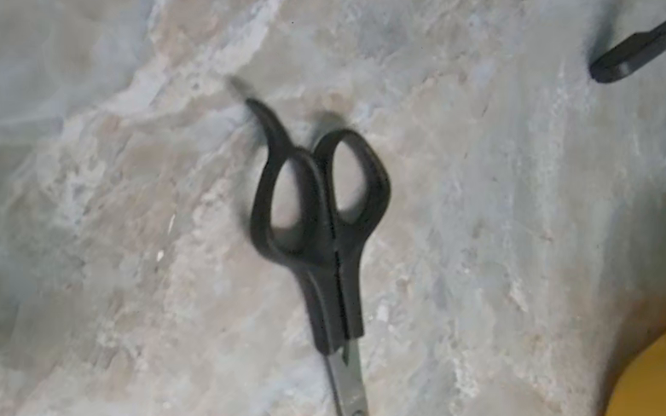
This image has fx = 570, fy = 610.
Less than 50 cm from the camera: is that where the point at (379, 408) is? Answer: yes
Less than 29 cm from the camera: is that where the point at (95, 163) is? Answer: yes
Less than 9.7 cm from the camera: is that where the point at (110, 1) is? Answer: no
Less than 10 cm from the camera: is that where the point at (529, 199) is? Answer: no
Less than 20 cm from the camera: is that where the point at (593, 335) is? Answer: no
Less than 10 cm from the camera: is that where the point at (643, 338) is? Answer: no
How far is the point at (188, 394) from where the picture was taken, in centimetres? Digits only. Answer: 15.2
